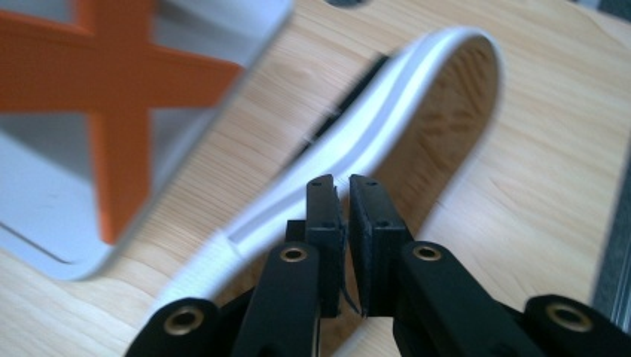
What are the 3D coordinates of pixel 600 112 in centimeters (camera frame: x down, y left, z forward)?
(-5.0, -21.7, 24.4)

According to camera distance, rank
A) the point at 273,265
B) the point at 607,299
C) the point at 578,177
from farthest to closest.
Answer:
the point at 578,177 > the point at 607,299 > the point at 273,265

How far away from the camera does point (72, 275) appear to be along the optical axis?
18.6cm

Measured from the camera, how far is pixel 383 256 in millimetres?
74

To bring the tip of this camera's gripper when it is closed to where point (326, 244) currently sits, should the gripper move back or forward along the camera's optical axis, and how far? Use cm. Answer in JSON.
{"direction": "back", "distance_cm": 3.7}

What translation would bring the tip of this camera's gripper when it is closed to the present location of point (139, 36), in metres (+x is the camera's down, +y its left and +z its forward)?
(-0.067, 0.084, 0.025)

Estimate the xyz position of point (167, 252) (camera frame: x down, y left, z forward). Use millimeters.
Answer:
(47, 93, 204)

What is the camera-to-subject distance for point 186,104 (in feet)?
0.63

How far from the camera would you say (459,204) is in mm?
218

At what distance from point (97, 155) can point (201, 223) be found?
0.253 ft

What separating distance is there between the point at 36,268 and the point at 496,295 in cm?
28.5

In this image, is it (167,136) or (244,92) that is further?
(244,92)

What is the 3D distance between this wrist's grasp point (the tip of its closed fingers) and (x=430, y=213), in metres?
0.12

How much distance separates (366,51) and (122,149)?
0.19 meters

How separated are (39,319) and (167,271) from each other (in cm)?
7.6

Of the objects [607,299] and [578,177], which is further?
[578,177]

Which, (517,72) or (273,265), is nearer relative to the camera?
(273,265)

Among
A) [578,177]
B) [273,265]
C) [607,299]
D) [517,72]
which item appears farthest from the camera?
[517,72]

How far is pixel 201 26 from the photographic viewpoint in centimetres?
25.1

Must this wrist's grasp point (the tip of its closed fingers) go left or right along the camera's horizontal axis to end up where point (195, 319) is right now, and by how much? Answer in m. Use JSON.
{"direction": "left", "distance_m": 0.030}

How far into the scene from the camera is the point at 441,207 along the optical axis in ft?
0.71

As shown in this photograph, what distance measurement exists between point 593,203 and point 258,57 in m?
0.26

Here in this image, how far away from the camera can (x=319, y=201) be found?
9.0cm

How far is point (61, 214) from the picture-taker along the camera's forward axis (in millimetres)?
198

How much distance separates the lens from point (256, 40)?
248 millimetres

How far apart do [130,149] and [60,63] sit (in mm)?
58

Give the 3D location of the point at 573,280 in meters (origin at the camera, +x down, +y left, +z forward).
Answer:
(0.065, -0.164, 0.204)
